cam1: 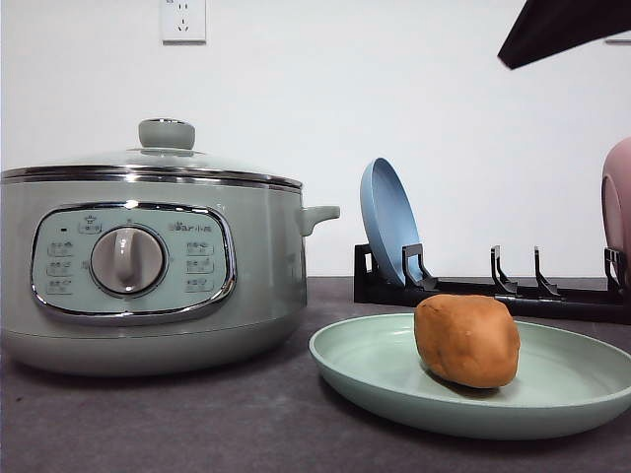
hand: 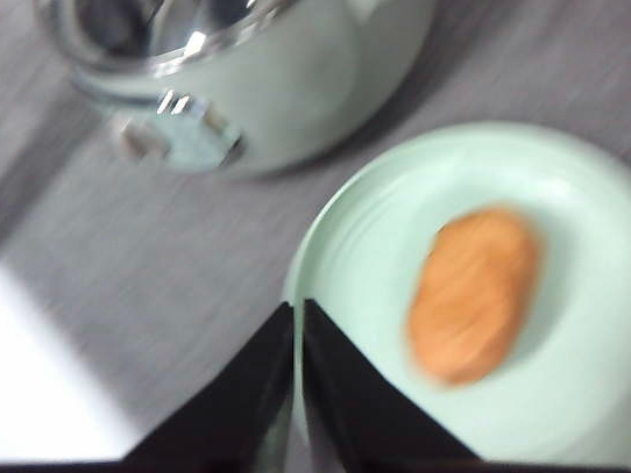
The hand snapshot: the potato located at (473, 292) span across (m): 0.06
